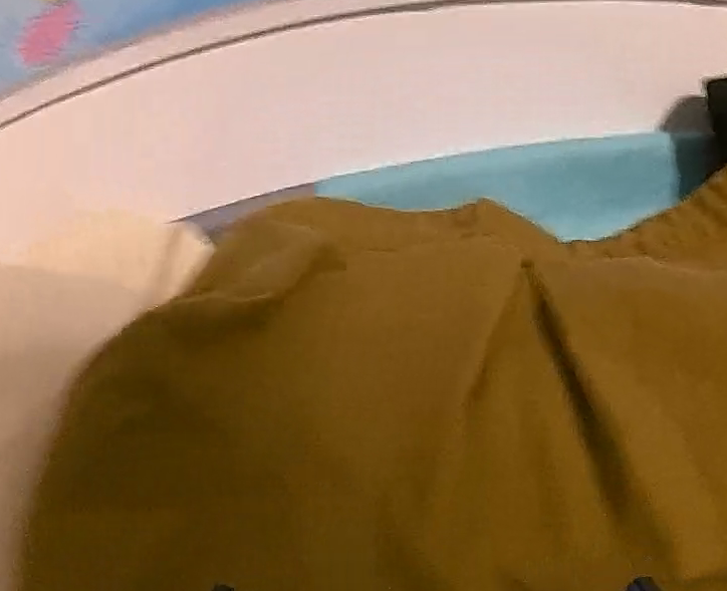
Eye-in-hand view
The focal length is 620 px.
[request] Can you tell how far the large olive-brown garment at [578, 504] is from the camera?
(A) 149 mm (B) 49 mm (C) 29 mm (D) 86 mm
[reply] (A) 149 mm
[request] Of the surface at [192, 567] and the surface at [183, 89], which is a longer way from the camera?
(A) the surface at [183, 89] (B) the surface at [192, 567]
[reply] (A) the surface at [183, 89]
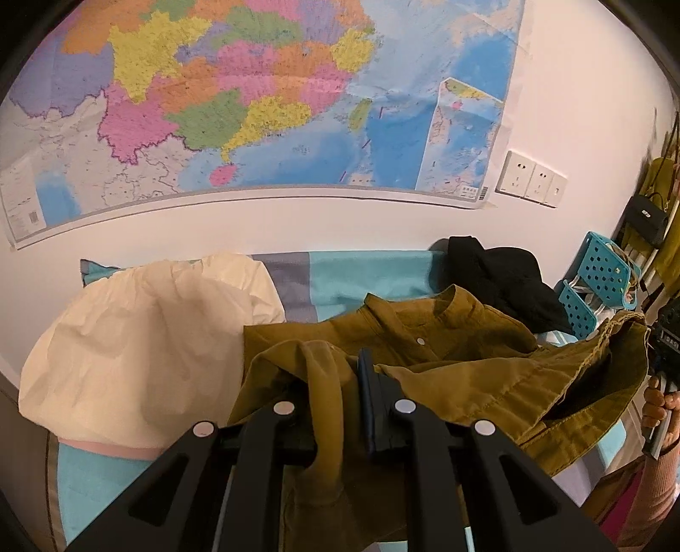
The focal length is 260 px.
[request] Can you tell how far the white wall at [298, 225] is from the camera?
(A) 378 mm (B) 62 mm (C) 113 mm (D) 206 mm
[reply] (A) 378 mm
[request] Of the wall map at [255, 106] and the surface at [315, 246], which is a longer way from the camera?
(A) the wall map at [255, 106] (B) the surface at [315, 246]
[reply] (B) the surface at [315, 246]
